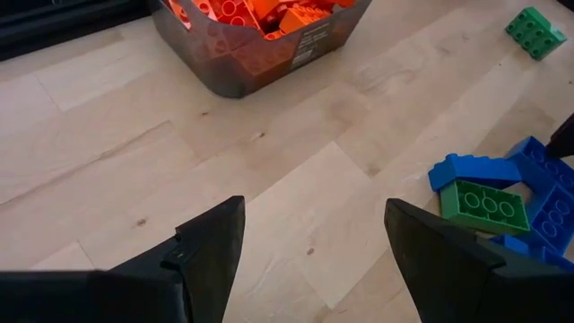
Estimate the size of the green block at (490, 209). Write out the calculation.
True size: about 7.0 cm
Edge pixels: (441, 197), (527, 219)
Size in the image = sqrt((527 - 441)^2 + (219 - 197)^2) = 89 px
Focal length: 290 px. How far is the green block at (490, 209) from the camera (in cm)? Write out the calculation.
Distance from the camera = focal length * true size / size in the image = 290 * 7.0 / 89 = 22.8 cm
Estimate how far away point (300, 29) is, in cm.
23.1
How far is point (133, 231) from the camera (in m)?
0.20
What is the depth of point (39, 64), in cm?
23.7
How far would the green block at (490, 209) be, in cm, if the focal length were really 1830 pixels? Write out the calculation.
Distance from the camera = focal length * true size / size in the image = 1830 * 7.0 / 89 = 143.9 cm
